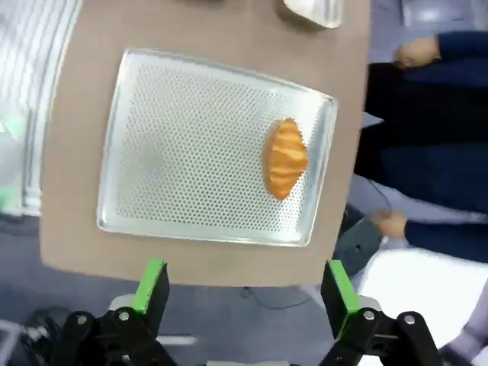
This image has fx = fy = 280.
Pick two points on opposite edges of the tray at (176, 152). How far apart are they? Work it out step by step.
Actual size ≈ 30.8 cm
Opposite edges: (199, 240), (231, 69)
Apparent size = √((231 - 199)² + (240 - 69)²) = 174 px
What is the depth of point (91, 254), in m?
0.430
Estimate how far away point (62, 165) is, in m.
0.389
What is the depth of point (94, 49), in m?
0.370
